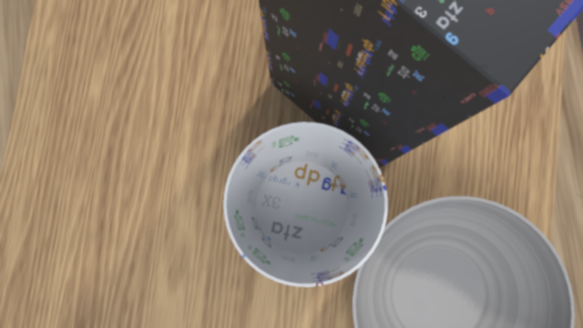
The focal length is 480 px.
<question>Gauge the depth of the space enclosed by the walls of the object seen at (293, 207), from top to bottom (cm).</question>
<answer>9.3</answer>
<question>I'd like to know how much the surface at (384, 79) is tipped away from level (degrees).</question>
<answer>90</answer>
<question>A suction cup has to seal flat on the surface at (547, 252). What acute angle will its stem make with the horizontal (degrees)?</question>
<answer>11</answer>
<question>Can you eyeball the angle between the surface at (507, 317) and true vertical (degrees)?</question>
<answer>46</answer>
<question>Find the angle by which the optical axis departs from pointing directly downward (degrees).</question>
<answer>6</answer>
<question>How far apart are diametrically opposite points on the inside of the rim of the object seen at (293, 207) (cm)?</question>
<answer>8.1</answer>
